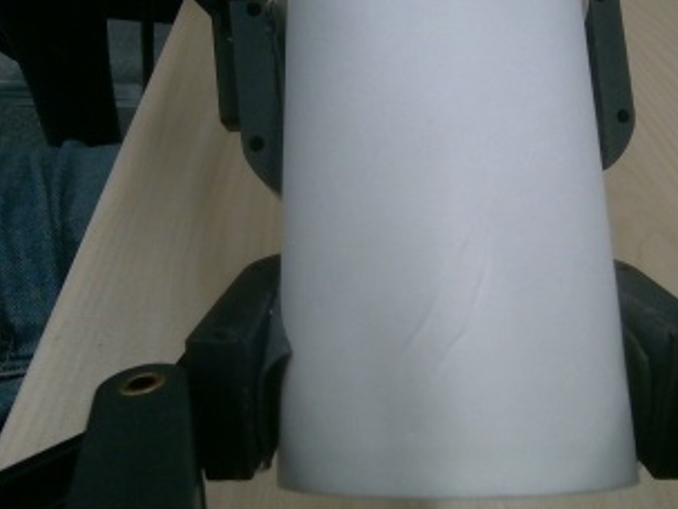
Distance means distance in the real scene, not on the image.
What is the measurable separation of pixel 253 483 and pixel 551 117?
0.133m

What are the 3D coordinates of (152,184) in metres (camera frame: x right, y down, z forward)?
(-0.085, -0.032, 0.234)

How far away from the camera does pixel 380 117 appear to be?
0.211 feet

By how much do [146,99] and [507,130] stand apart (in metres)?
0.257

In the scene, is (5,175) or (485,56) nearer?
(485,56)

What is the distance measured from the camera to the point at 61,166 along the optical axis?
0.951 feet

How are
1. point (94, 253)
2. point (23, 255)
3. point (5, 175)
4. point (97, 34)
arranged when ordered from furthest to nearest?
point (97, 34), point (5, 175), point (23, 255), point (94, 253)

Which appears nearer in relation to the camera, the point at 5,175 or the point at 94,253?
the point at 94,253

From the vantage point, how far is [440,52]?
0.063 metres

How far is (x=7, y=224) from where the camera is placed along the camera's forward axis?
258 mm

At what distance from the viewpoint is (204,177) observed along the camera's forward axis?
238mm

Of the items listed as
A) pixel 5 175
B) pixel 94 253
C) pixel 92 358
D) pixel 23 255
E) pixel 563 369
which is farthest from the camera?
pixel 5 175

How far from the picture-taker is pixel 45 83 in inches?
16.52

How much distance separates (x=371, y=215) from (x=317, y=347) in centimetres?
1.9

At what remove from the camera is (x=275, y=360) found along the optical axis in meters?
0.067

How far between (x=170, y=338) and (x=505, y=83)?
155 mm

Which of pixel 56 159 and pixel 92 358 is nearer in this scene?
pixel 92 358

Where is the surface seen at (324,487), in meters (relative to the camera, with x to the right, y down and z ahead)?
(-0.002, 0.029, 0.061)

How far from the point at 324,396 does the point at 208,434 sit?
0.018 metres

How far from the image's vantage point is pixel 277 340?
6.9 centimetres

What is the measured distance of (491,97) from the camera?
6.2cm

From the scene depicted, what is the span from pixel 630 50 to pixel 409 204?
0.366 metres

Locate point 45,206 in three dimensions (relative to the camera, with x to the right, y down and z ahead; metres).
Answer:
(-0.149, -0.025, 0.265)
